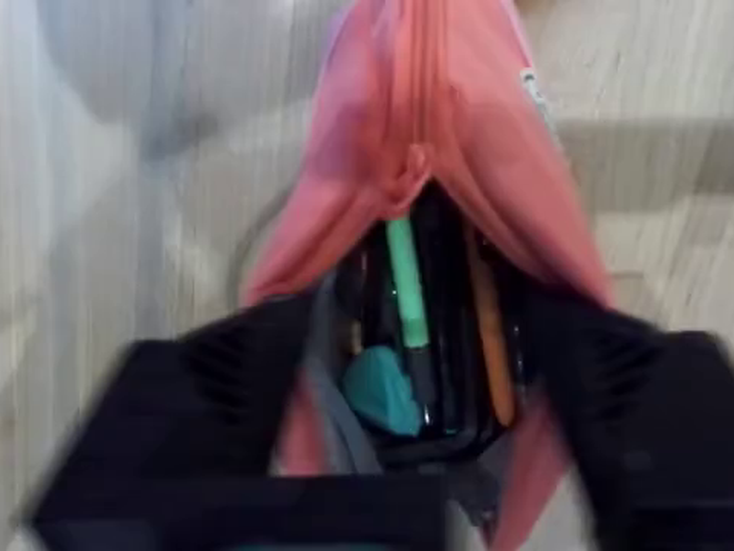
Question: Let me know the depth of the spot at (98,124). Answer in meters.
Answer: 0.278

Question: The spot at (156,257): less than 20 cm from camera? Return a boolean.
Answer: False

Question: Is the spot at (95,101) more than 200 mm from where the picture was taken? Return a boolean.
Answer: True

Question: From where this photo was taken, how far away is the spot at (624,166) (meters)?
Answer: 0.228

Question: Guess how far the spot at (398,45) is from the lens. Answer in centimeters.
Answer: 18.3

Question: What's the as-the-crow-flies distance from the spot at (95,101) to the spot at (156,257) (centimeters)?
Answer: 7.8

